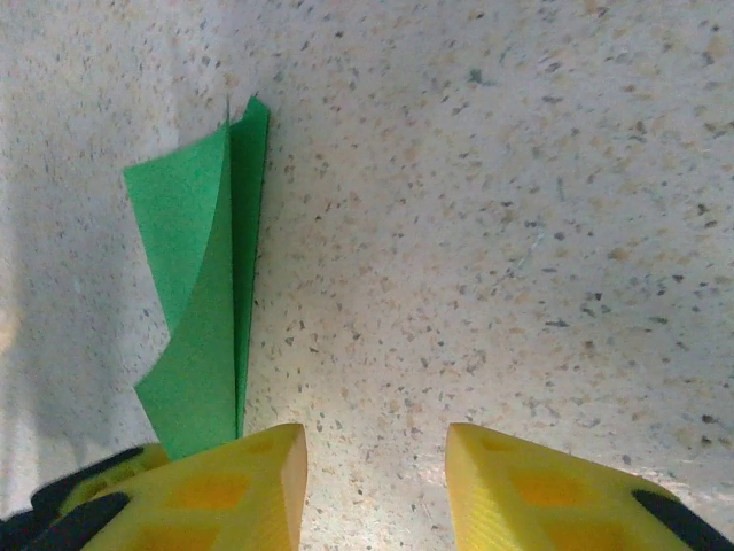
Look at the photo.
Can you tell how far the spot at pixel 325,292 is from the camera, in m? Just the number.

0.159

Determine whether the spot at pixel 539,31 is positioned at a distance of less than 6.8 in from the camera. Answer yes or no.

yes

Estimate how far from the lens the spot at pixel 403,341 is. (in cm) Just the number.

14.4

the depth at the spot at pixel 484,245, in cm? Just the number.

12.4

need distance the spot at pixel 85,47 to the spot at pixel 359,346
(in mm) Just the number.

205

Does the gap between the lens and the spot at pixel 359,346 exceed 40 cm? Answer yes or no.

no

